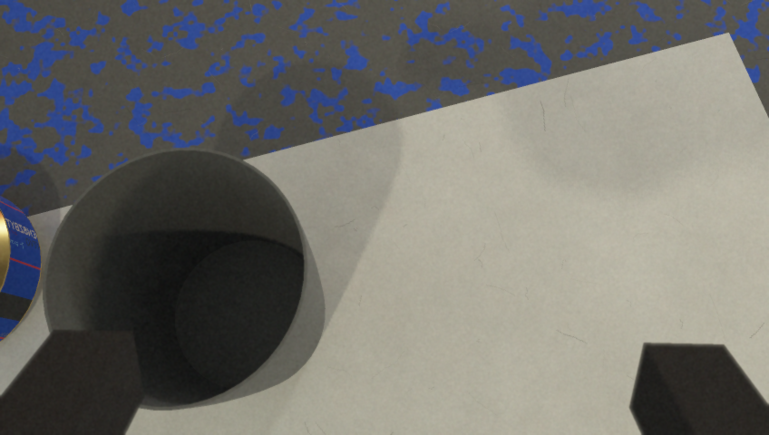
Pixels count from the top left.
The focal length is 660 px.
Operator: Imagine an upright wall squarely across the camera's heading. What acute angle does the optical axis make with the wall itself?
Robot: Approx. 16°.
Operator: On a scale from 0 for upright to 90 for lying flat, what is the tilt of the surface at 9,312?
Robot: Approx. 0°.
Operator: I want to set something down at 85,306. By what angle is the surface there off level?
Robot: Approx. 88°.
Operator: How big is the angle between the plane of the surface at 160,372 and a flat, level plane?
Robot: Approx. 86°.
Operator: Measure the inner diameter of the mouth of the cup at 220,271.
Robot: Approx. 8.2 centimeters.
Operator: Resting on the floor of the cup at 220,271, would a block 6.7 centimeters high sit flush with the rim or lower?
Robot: Yep.
